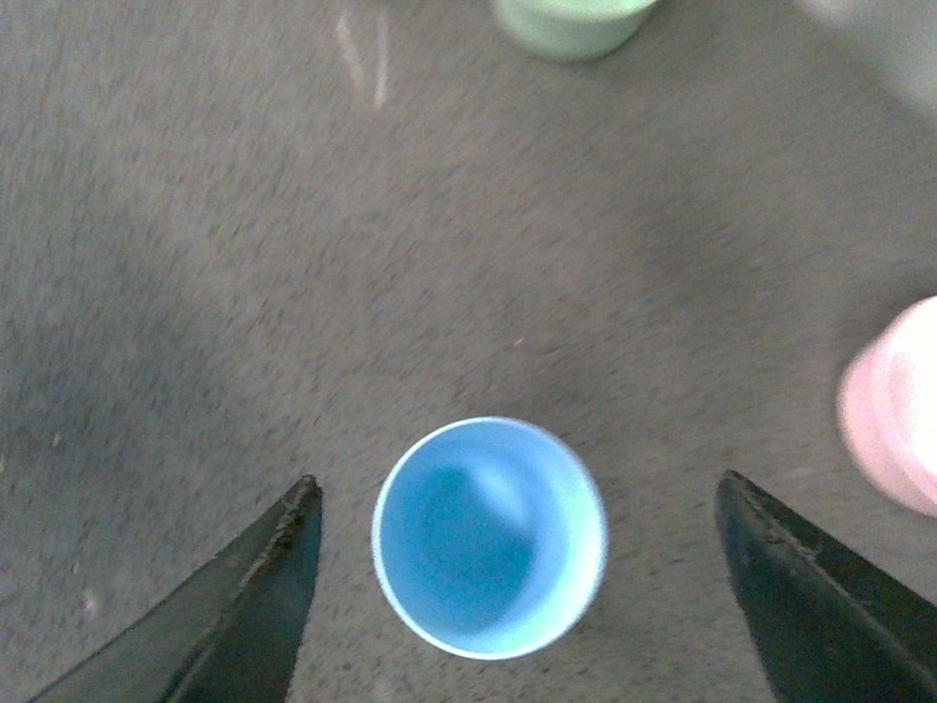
Would you say the cup near (489, 533) is less than 40 cm from the gripper's fingertips? True or false?
True

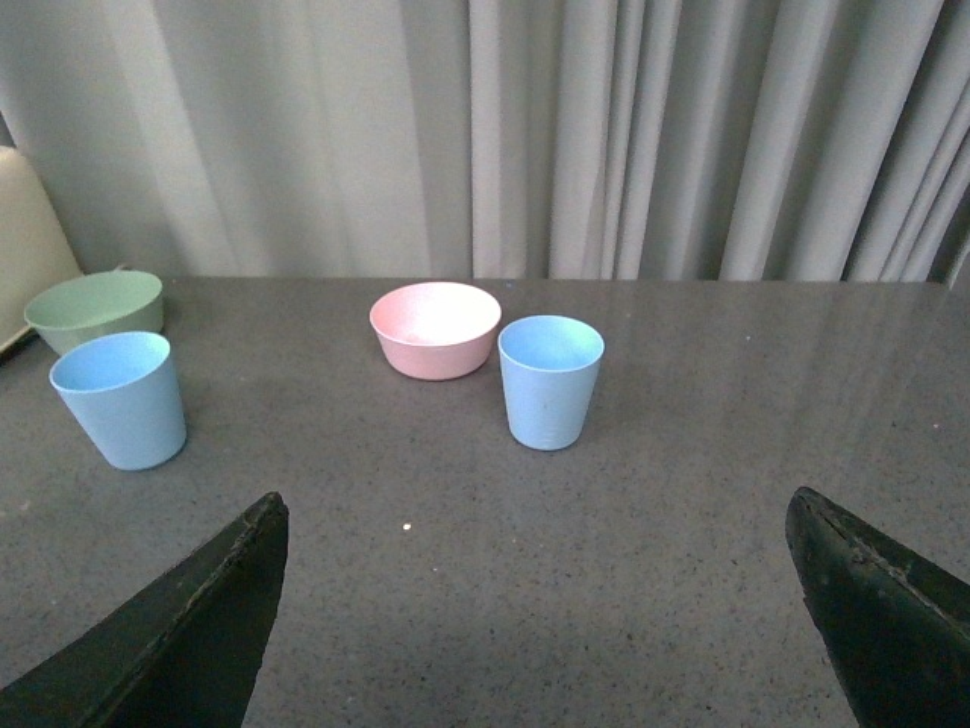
Would you say the cup near (550, 355) is less than 85 cm from the gripper's fingertips? True or false?
True

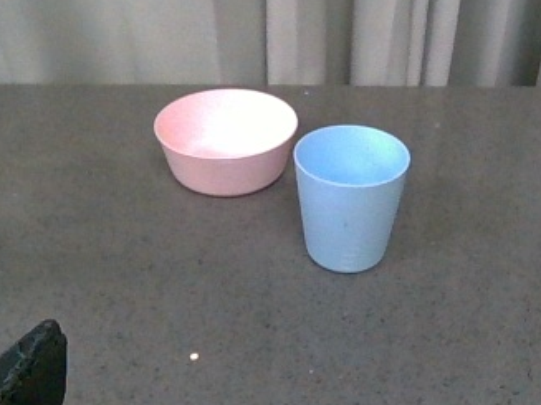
Would you say the cup near (353, 167) is less than 20 cm from the gripper's fingertips? True or false?
False

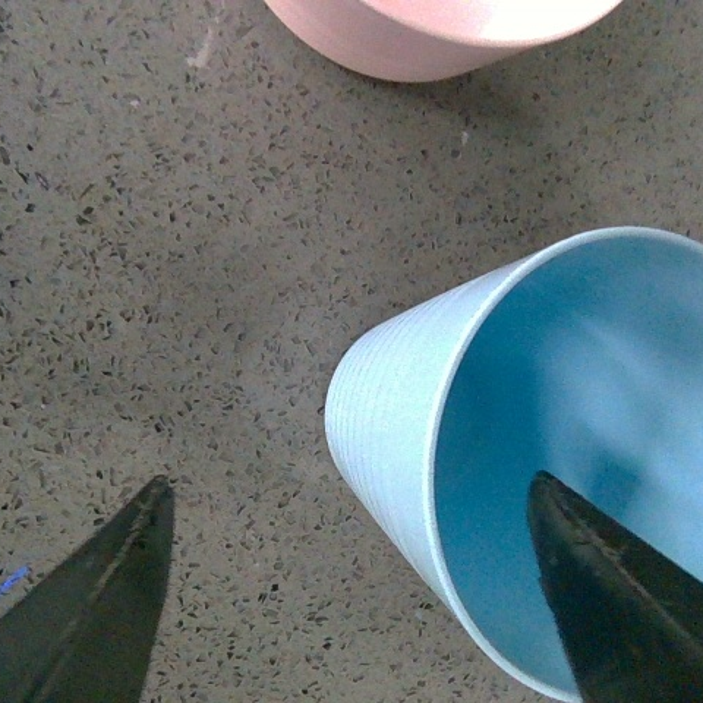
Would you say the pink bowl near (390, 40) is less than 5 cm from the gripper's fingertips? True or false?
False

